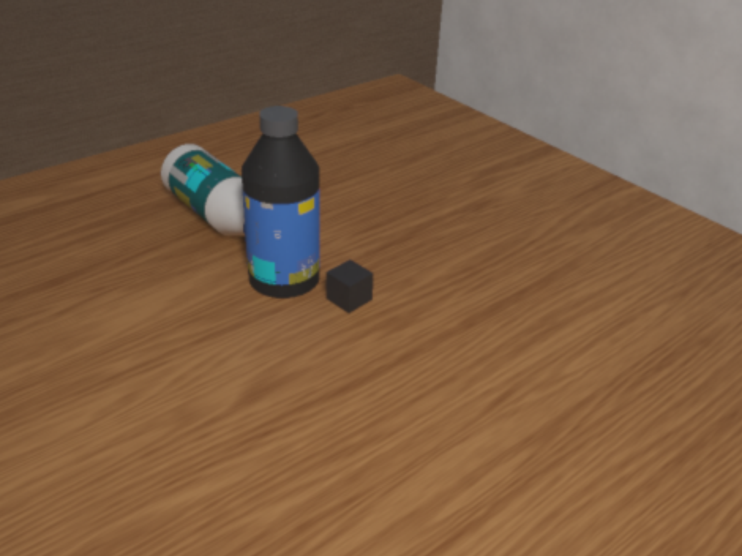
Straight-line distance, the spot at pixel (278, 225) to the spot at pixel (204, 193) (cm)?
13
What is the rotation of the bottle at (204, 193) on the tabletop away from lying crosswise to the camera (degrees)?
50
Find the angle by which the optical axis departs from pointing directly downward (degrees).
54
